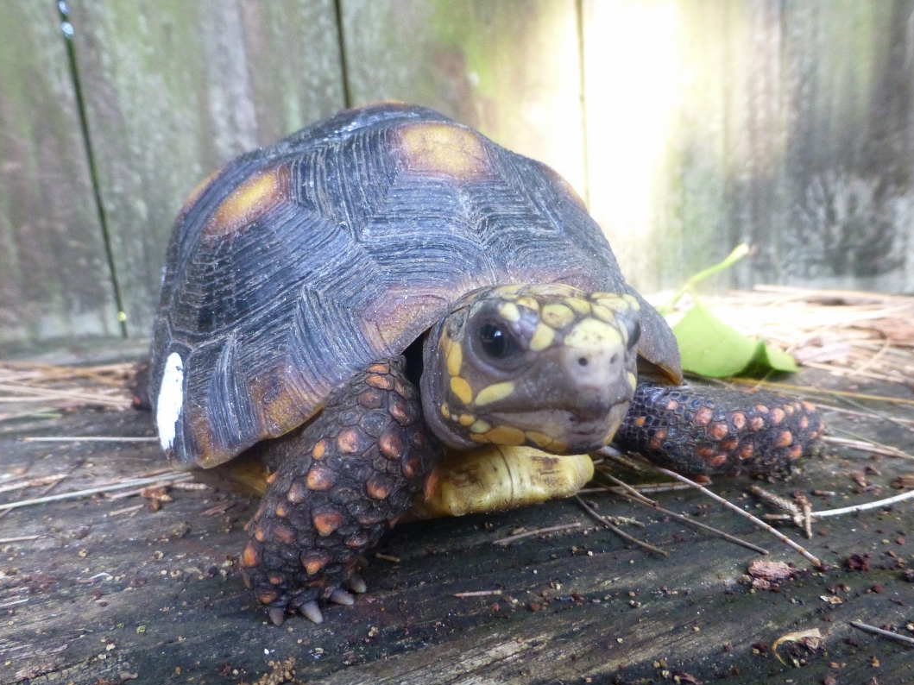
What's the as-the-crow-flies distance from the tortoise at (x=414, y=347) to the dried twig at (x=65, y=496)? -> Approximately 4.6 inches
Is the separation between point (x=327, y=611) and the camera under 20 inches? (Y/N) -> Y
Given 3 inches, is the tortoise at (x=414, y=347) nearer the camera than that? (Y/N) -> N
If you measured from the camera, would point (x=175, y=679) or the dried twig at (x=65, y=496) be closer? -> Point (x=175, y=679)
